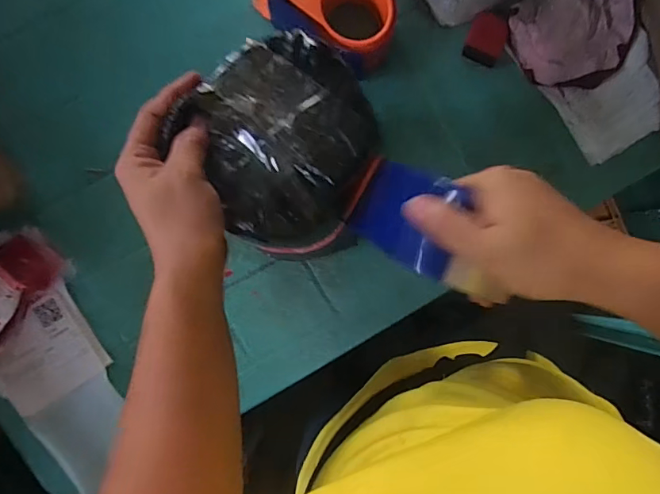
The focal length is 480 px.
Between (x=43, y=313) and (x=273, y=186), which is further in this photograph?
(x=43, y=313)

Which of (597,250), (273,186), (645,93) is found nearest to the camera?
(597,250)

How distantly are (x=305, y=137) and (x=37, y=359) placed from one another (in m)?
0.425

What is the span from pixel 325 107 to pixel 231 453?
249mm

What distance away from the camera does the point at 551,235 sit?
0.243 m

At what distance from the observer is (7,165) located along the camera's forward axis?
57.0 centimetres

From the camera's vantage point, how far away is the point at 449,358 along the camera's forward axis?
1.366 ft

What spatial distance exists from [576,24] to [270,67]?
39.5cm

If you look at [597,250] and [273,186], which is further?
[273,186]

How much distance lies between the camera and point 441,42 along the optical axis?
22.86 inches

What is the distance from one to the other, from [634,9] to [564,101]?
127 millimetres

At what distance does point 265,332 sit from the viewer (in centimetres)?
56.7

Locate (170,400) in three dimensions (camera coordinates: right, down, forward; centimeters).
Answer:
(-9.8, 9.8, 31.2)

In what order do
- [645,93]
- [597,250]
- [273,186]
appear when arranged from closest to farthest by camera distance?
[597,250]
[273,186]
[645,93]

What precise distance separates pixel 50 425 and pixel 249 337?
23.5 cm

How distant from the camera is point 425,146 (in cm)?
57.0

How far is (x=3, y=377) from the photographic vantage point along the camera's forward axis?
1.853 feet

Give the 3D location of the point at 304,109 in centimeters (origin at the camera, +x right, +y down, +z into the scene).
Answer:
(-1.5, -9.3, 34.9)

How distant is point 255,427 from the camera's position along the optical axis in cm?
54.9

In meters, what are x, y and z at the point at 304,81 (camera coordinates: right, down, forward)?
(-0.015, -0.113, 0.353)

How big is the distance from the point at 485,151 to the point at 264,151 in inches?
13.14

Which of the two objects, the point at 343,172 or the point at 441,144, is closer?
the point at 343,172

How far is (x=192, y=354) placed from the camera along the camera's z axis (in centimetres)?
31.9
